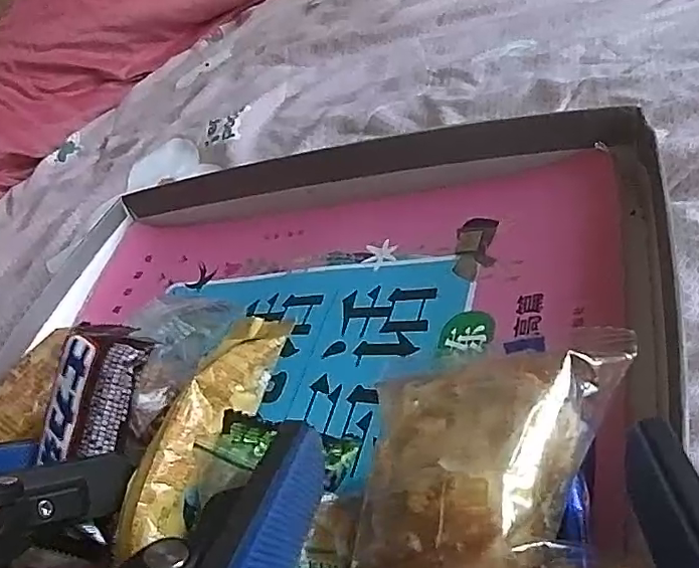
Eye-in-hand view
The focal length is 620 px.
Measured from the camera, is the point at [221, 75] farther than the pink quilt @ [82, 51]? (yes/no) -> No.
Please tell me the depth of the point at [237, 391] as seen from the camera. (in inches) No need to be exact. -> 8 inches.
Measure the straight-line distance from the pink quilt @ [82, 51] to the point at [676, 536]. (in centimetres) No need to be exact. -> 83 centimetres.
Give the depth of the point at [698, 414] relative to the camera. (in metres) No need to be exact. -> 0.16 metres.
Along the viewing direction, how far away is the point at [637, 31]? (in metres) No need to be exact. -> 0.39 metres.
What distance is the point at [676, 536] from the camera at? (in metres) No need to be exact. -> 0.08 metres.
